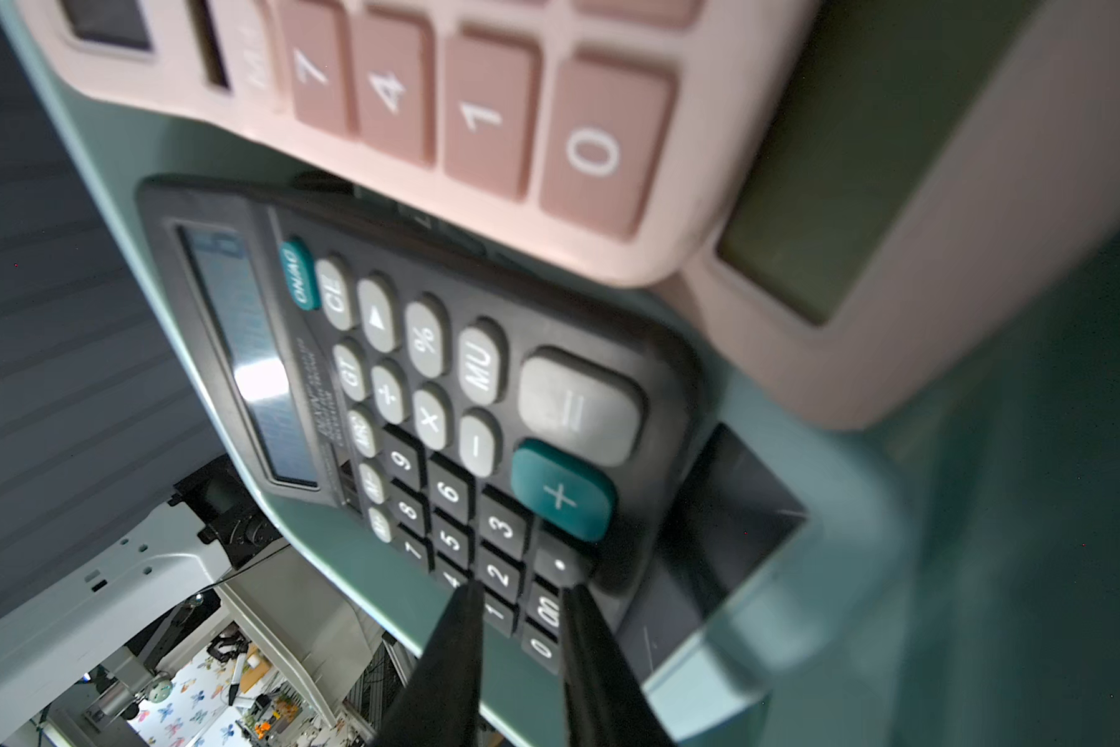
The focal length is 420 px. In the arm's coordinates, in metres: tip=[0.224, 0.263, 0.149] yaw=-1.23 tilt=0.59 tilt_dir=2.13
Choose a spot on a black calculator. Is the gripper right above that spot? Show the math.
Black calculator: pixel (433, 394)
Where the gripper would land: (555, 561)
Gap right in the image ≈ -0.036 m
Gap up in the image ≈ 0.034 m
Image right, in the arm's axes = (cos(yaw), sin(yaw)) = (cos(-1.23), sin(-1.23)) = (0.334, -0.942)
Image up, in the arm's axes = (-sin(yaw), cos(yaw)) = (0.942, 0.334)
Move = gap right × image right + gap up × image up = -0.036 × (0.334, -0.942) + 0.034 × (0.942, 0.334) = (0.020, 0.045) m
New position = tip + move = (0.224, 0.263) + (0.020, 0.045) = (0.244, 0.308) m
Distance to move = √(0.020² + 0.045²) = 0.049 m
Lined up (within 0.02 m)? 0.049 ≥ 0.02, so no
